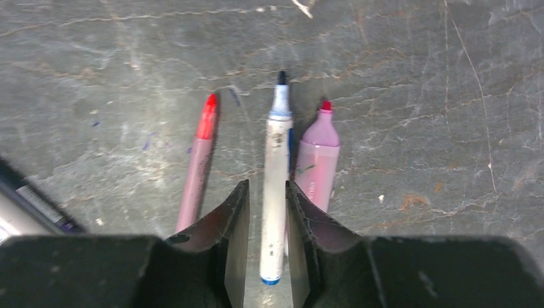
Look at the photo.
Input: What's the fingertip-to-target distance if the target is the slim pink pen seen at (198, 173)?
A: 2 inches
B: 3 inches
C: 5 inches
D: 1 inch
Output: A
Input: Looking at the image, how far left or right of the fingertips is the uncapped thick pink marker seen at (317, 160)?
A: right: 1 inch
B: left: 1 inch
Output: A
